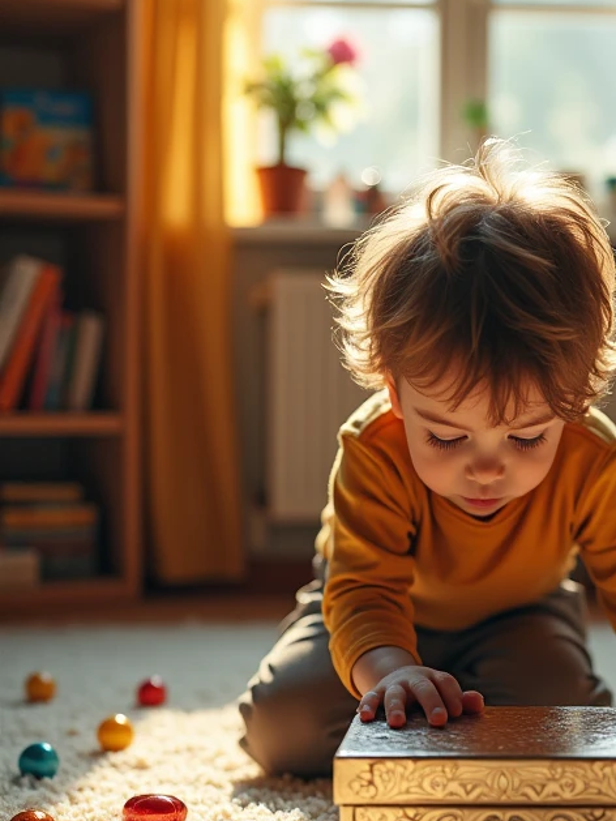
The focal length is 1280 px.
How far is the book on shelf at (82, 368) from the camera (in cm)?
230.9
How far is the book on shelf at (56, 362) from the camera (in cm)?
230.3
